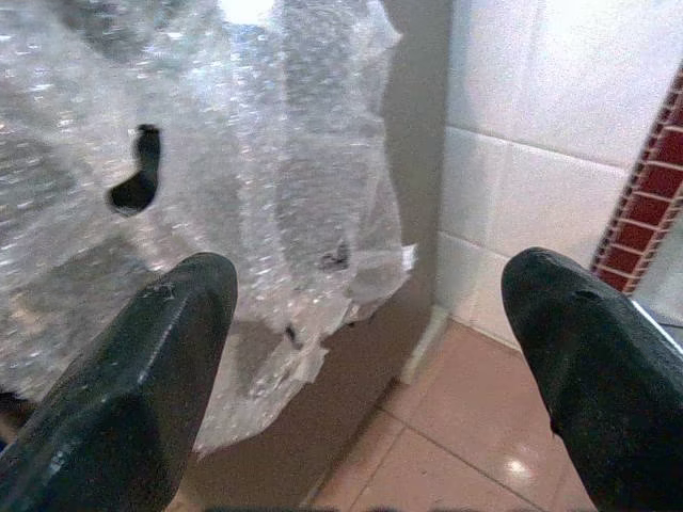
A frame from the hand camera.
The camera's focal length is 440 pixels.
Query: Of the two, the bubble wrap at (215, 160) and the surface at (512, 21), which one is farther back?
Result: the surface at (512, 21)
